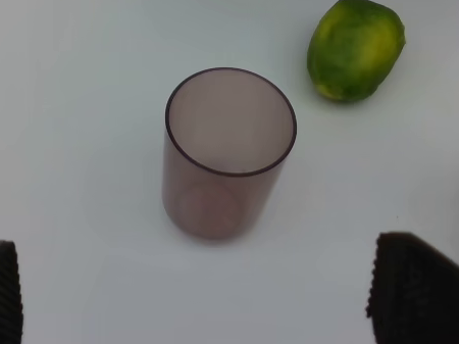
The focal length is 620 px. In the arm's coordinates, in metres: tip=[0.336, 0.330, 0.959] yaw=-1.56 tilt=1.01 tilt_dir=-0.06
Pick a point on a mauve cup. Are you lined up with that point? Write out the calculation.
Mauve cup: at (225, 152)
Going straight down, the gripper lands: below the picture
Gap right in the picture ≈ 0.052 m
Gap up in the picture ≈ 0.148 m
Picture right, in the arm's axes = (cos(yaw), sin(yaw)) = (cos(-1.56), sin(-1.56)) = (0.011, -1.000)
Picture up, in the arm's axes = (-sin(yaw), cos(yaw)) = (1.000, 0.011)
Move = gap right × picture right + gap up × picture up = 0.052 × (0.011, -1.000) + 0.148 × (1.000, 0.011) = (0.149, -0.050) m
New position = tip + move = (0.336, 0.330) + (0.149, -0.050) = (0.485, 0.280) m
Length of the move = √(0.149² + (-0.050)²) = 0.157 m
Lined up (within 0.02 m)? 0.157 ≥ 0.02, so no
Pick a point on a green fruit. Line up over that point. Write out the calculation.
Green fruit: at (355, 49)
Going straight down, the gripper lands: below the picture
Gap right in the picture ≈ 0.143 m
Gap up in the picture ≈ 0.226 m
Picture right, in the arm's axes = (cos(yaw), sin(yaw)) = (cos(-1.56), sin(-1.56)) = (0.011, -1.000)
Picture up, in the arm's axes = (-sin(yaw), cos(yaw)) = (1.000, 0.011)
Move = gap right × picture right + gap up × picture up = 0.143 × (0.011, -1.000) + 0.226 × (1.000, 0.011) = (0.228, -0.141) m
New position = tip + move = (0.336, 0.330) + (0.228, -0.141) = (0.564, 0.189) m
Length of the move = √(0.228² + (-0.141)²) = 0.268 m
Lined up to begin with (within 0.02 m)? 0.268 ≥ 0.02, so no
